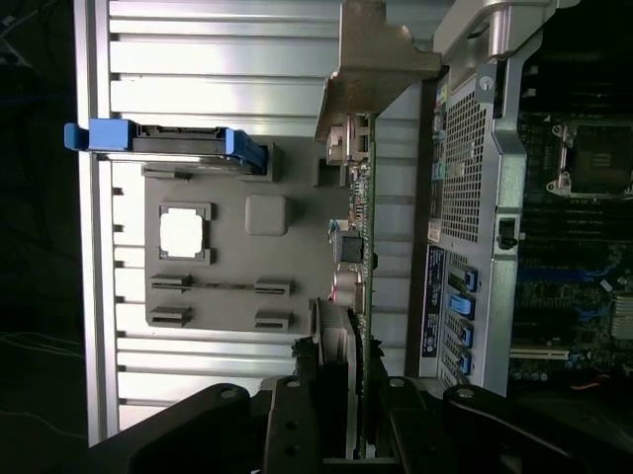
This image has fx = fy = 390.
Q: dist the spot at (20, 294) to the bent silver bracket at (371, 59)?
A. 39.0 centimetres
B. 19.3 centimetres
C. 79.0 centimetres
D. 159.9 centimetres
A: D
Q: dist the spot at (598, 39) to the spot at (578, 306)?
A. 25.0 centimetres
B. 12.8 centimetres
A: A
Q: dist the spot at (423, 265) to the spot at (138, 398)?
A. 35.3 centimetres
B. 53.9 centimetres
C. 23.1 centimetres
A: A
Q: dist the spot at (431, 48) to the spot at (75, 188)?
A. 212.8 centimetres
B. 125.4 centimetres
A: B
Q: whats closer to the camera the bent silver bracket at (371, 59) or the spot at (423, 265)
A. the spot at (423, 265)
B. the bent silver bracket at (371, 59)
A: B
Q: The spot at (20, 294) or the spot at (431, 48): which one is farther away from the camera?
A. the spot at (20, 294)
B. the spot at (431, 48)
A: A
Q: What's the depth to the spot at (578, 306)?
A. 92.9 centimetres
B. 39.6 centimetres
C. 60.6 centimetres
A: B
Q: The spot at (598, 39): less than 50 centimetres from camera?
A. No
B. Yes
A: B
